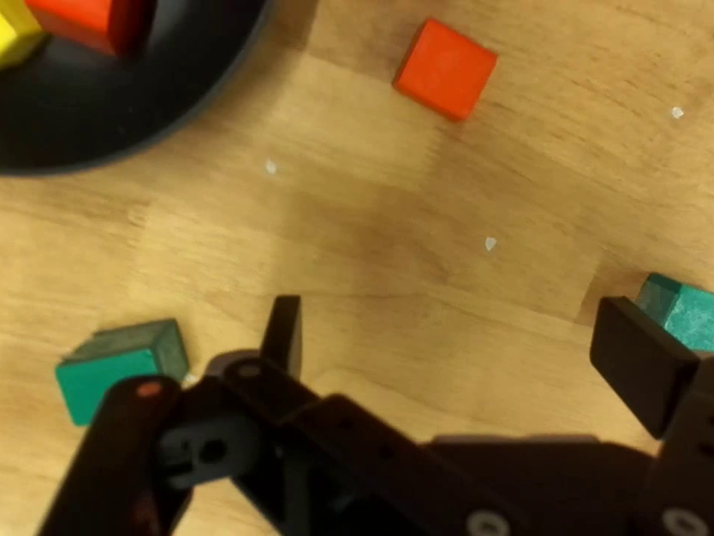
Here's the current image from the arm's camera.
[request] how much further back is the spot at pixel (602, 214) compared to the spot at pixel (126, 508)
Measure in cm. Round it.
[reply] 18 centimeters
[request] how much further back is the spot at pixel (511, 386) compared to the spot at pixel (351, 100)
Measure in cm. Round it.
[reply] 4 centimeters
[request] how much further back is the spot at pixel (384, 348) compared to the spot at pixel (352, 475)
Measure in cm. Round it.
[reply] 18 centimeters
